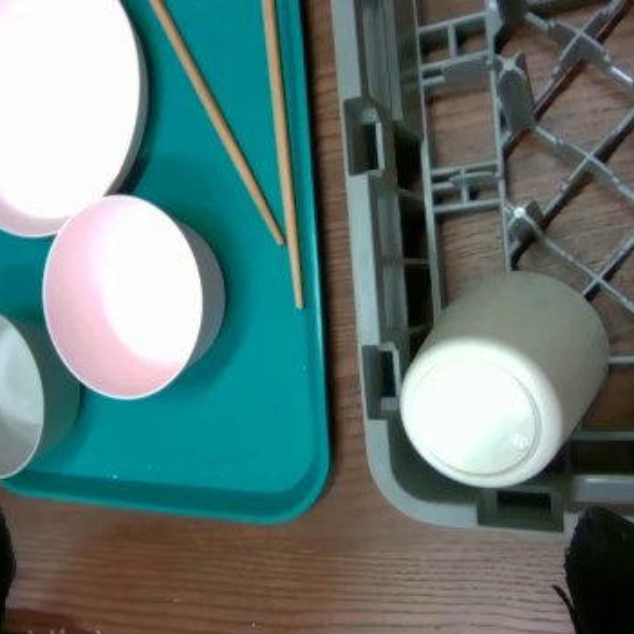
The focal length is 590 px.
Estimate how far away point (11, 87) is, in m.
0.424
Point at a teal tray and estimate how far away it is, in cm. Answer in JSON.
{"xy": [210, 450], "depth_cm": 38.3}
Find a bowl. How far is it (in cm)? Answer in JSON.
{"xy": [134, 282], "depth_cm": 38.6}
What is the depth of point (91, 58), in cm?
39.0
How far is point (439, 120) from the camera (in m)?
0.304
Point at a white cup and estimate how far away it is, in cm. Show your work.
Pixel: (506, 369)
Edge pixels: (432, 332), (575, 425)
Apparent size = sqrt((575 - 432)^2 + (425 - 332)^2) = 171 px
Real size: about 5.7 cm
Depth = focal length * real size / apparent size = 590 * 5.7 / 171 = 19.7 cm
